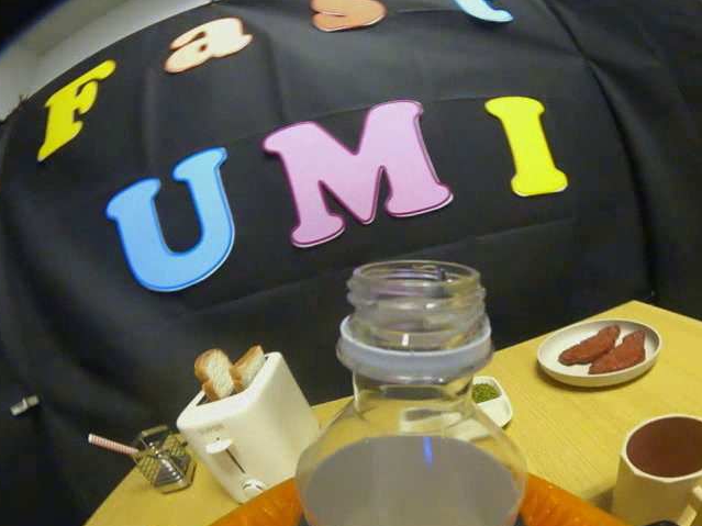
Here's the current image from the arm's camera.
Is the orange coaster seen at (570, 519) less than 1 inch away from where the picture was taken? Nope
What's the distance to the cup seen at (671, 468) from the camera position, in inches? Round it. About 6 inches
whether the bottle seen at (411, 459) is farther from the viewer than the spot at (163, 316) Nope
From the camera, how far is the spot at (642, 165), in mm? About 734 millimeters
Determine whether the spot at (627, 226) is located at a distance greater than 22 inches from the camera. Yep
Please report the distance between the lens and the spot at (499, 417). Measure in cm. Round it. About 37 centimeters
